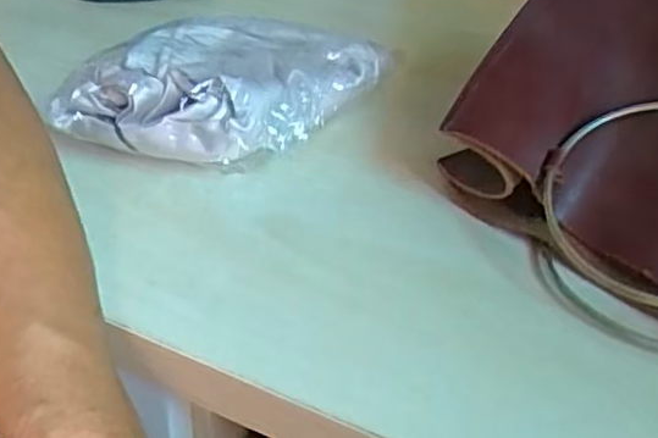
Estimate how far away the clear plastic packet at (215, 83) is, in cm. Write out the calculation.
Edge pixels: (45, 113), (387, 56)
Physical size ≈ 18.3 cm
Size in pixels = √((387 − 45)² + (113 − 56)²) = 347 px
Focal length ≈ 770 px
Distance from the camera = focal length × physical size ÷ size in pixels = 770 × 18.3 ÷ 347 = 40.6 cm
